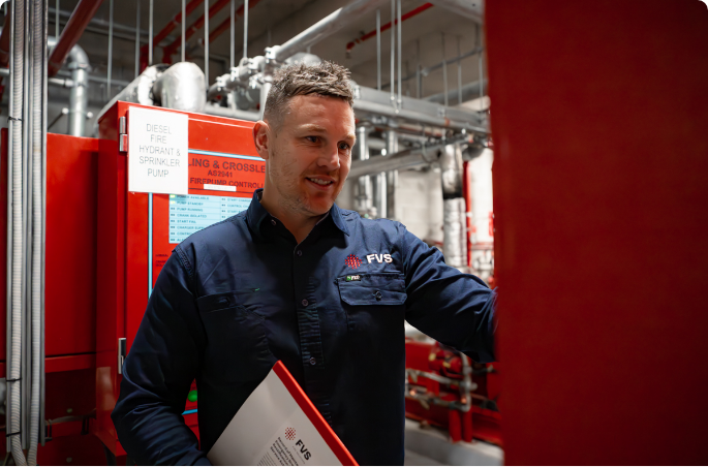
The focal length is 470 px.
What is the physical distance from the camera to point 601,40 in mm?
296

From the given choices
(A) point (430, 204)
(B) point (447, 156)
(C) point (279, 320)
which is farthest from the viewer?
(A) point (430, 204)

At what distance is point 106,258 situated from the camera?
158cm

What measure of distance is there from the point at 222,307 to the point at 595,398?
2.66 feet

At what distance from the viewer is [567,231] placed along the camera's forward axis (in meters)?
0.31

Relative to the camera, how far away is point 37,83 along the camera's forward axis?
5.31 ft

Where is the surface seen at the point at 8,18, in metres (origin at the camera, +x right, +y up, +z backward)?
(-1.63, 1.02, -2.21)

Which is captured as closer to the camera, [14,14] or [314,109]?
[314,109]

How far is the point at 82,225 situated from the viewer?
166cm

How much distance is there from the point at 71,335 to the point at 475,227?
439 cm

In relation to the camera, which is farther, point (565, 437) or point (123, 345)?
point (123, 345)

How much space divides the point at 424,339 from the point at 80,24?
3.44m

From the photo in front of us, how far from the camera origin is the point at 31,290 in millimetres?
1553

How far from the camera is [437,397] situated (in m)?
3.81

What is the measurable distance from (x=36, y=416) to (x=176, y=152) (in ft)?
3.25

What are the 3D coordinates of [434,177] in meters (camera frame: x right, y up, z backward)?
(1.17, 0.82, -6.80)

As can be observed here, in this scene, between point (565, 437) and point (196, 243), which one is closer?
point (565, 437)

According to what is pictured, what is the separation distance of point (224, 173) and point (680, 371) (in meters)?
1.53

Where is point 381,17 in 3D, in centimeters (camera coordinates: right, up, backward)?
(23, 175, -379)

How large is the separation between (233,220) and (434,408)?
3.42 meters

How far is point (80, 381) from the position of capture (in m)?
1.87

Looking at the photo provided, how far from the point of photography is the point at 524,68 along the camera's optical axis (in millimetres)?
332

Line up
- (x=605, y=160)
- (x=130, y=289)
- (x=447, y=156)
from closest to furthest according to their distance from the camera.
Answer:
(x=605, y=160) → (x=130, y=289) → (x=447, y=156)
